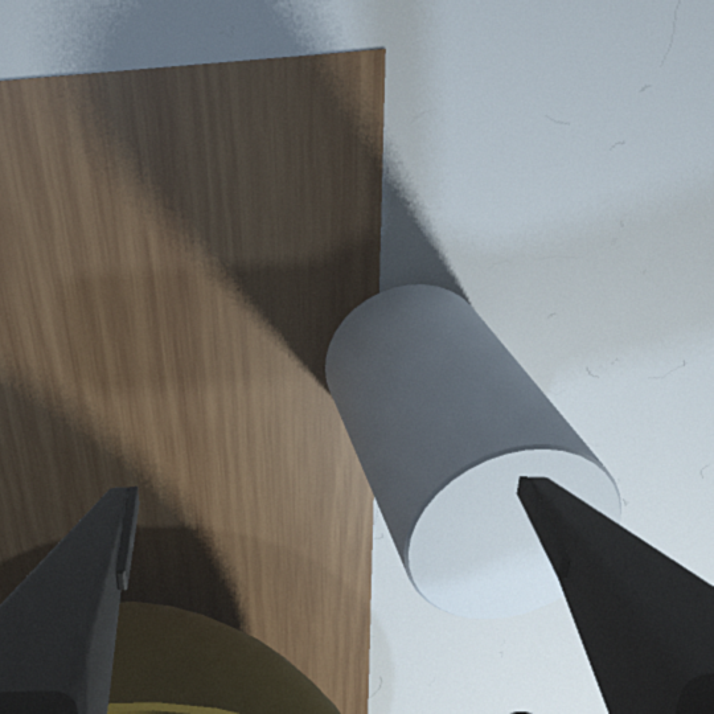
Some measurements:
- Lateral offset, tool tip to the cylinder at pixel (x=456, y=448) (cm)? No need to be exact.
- 3 centimetres right
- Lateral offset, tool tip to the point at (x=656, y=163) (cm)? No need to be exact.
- 11 centimetres right
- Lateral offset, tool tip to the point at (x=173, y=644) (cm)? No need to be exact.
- 4 centimetres left
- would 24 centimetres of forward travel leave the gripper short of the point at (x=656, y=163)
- No
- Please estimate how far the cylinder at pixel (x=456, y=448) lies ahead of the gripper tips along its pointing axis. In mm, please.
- Around 24 millimetres
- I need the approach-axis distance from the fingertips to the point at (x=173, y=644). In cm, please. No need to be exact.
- Around 4 centimetres
